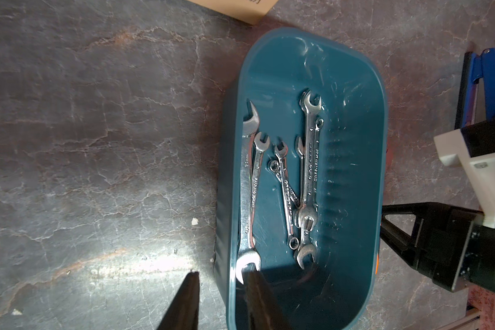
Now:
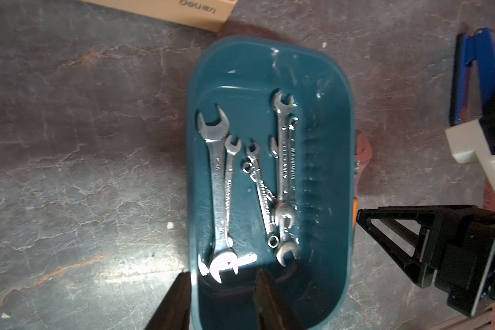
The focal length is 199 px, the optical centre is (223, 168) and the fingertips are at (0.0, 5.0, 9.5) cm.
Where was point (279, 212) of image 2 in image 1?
[302, 213]
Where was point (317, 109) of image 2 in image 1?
[342, 112]
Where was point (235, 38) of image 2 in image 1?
[285, 31]
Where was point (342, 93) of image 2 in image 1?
[375, 96]
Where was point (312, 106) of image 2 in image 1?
[337, 109]
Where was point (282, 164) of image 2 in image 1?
[308, 164]
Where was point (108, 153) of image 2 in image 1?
[136, 141]
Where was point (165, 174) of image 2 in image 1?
[193, 167]
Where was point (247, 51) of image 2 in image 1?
[287, 47]
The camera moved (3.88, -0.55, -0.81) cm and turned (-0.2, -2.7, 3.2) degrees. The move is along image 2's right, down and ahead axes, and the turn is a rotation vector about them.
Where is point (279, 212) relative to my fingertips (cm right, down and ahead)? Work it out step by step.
In image 1: (302, 213)
Lens distortion: small
Without the rotation = (302, 213) rotated by (0.2, 2.7, -3.2) degrees = (315, 208)
Parallax in x = 315 − 279 = 36 px
Pixels from centre = 315 − 223 = 92 px
Depth = (focal length × move right − pixels from centre × move ahead) ÷ parallax = (199 × 3.88 − 92 × (-0.81)) ÷ 36 = (772.12 − (-74.52)) ÷ 36 = 846.64 ÷ 36 = 23.5 cm
Right of the camera ≈ 6.6 cm
Down from the camera ≈ 4.9 cm
Offset = (right, down, depth) − fingertips = (6.6, 4.9, 23.5) − (0.0, 5.0, 9.5) = (6.6, -0.1, 14.0) cm
Between the fingers? no
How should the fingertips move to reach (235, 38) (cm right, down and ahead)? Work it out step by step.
In image 1: (285, 31)
Lens distortion: small
Without the rotation = (285, 31) rotated by (0.2, 2.7, -3.2) degrees = (288, 24)
Parallax in x = 288 − 235 = 53 px
Pixels from centre = 288 − 223 = 65 px
Depth = (focal length × move right − pixels from centre × move ahead) ÷ parallax = (199 × 3.88 − 65 × (-0.81)) ÷ 53 = (772.12 − (-52.65)) ÷ 53 = 824.77 ÷ 53 = 15.6 cm
Right of the camera ≈ 1.0 cm
Down from the camera ≈ -9.6 cm
Offset = (right, down, depth) − fingertips = (1.0, -9.6, 15.6) − (0.0, 5.0, 9.5) = (1.0, -14.6, 6.1) cm
Between the fingers? no
